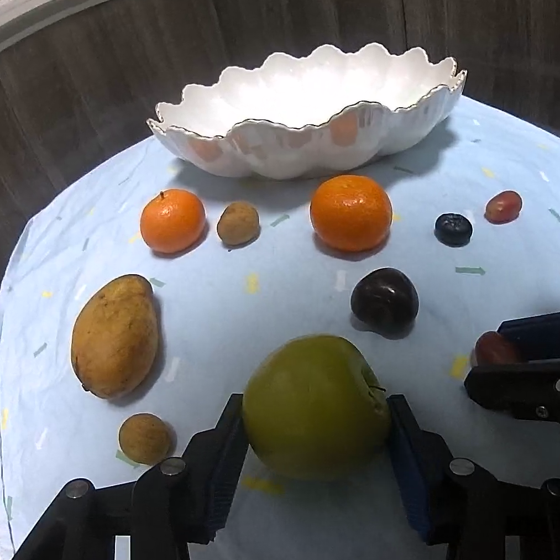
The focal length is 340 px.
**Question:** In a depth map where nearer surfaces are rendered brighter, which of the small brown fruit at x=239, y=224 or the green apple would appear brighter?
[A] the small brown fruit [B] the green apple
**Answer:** B

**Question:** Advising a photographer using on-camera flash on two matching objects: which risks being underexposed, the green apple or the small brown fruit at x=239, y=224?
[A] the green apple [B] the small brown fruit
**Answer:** B

